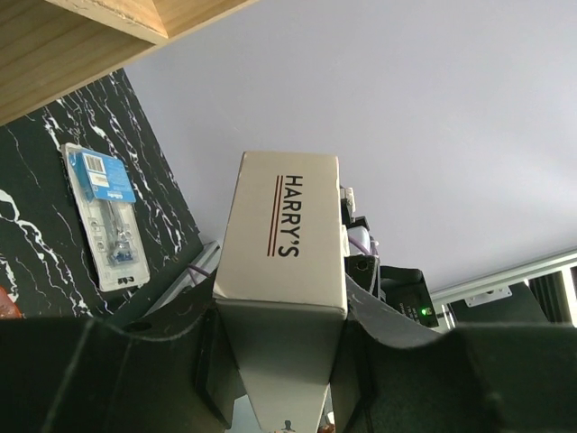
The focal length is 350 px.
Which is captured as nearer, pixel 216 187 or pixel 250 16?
pixel 250 16

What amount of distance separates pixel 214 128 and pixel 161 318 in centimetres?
71.5

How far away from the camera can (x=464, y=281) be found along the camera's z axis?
81.9cm

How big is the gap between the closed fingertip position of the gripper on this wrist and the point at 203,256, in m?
0.618

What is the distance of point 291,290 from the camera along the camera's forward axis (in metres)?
0.084

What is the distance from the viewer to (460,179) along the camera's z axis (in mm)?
750

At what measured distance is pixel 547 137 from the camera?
71.1 cm

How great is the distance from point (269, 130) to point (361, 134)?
196mm

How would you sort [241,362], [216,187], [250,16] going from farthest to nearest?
[216,187] → [250,16] → [241,362]

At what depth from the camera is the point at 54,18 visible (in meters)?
0.320

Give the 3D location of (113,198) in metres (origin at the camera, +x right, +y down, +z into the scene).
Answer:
(-0.243, -0.030, 0.480)

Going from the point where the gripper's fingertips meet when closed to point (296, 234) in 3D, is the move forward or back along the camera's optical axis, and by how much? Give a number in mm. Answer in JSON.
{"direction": "back", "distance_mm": 54}

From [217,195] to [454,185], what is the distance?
0.520m

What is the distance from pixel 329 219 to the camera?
0.325 ft

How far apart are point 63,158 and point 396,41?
0.611 meters

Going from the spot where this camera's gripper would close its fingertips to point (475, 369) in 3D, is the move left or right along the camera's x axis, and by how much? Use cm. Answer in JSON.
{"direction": "right", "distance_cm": 2.2}

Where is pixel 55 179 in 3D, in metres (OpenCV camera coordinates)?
(-0.283, -0.049, 0.420)

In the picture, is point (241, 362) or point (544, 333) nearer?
point (544, 333)

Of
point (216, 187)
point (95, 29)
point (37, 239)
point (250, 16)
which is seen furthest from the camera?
point (216, 187)

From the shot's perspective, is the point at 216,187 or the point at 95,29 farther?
the point at 216,187

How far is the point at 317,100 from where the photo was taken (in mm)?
721

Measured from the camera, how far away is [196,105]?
2.412 ft

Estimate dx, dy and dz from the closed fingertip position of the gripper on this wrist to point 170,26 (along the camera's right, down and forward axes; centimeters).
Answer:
(-10.7, -19.6, 17.0)

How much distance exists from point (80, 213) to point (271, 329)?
17.09 inches

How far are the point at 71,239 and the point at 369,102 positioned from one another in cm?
58.2

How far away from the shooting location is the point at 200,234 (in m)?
0.819

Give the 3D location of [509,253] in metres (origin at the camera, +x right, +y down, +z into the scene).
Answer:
(0.499, 0.077, 0.790)
